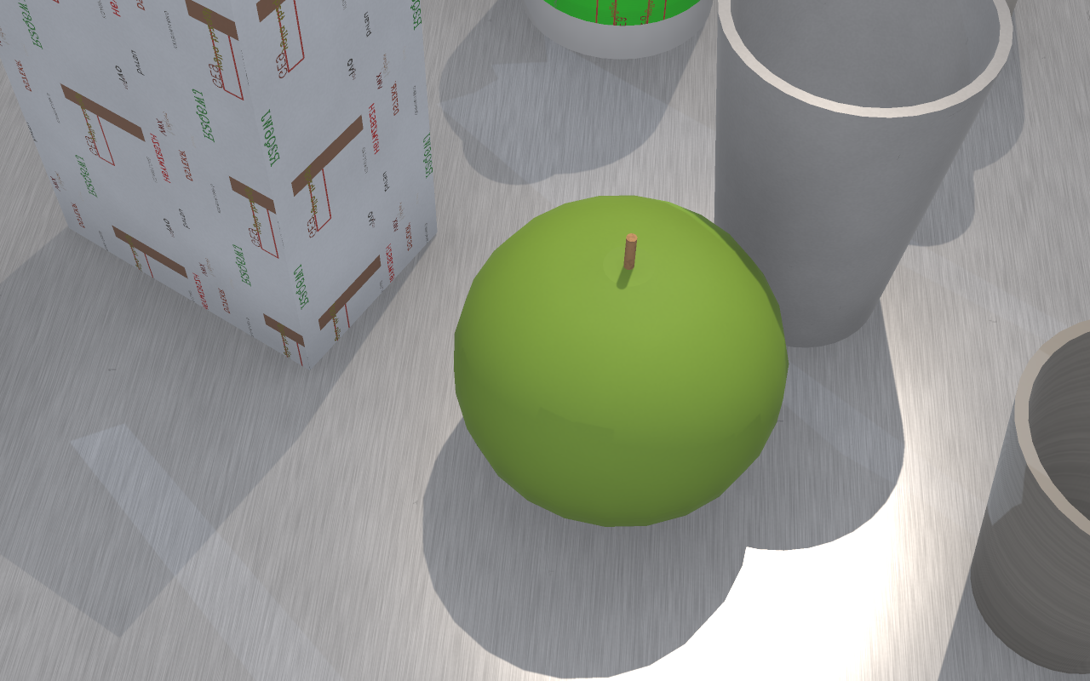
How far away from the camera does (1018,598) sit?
1.108 feet

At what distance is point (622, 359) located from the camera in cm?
32.1

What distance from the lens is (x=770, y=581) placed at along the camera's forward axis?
1.212 feet

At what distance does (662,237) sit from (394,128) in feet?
0.28

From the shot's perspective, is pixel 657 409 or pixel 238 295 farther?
pixel 238 295

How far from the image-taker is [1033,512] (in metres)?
0.31

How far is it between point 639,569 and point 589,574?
0.01 metres

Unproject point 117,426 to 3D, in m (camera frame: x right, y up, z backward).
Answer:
(-0.119, -0.024, -0.394)

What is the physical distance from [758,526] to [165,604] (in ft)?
0.51

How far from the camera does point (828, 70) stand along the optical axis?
1.292 feet

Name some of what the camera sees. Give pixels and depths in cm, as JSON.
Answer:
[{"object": "cup", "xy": [839, 162], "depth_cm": 33.6}]

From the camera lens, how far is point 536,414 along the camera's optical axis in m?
0.33

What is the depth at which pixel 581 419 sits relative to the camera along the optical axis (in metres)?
0.32

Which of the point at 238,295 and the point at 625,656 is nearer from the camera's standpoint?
the point at 625,656

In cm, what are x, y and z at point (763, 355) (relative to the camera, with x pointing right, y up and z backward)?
(5.1, -0.4, -33.5)

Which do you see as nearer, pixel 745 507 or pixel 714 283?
pixel 714 283

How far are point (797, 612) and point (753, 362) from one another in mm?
74

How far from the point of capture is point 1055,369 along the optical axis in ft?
1.07
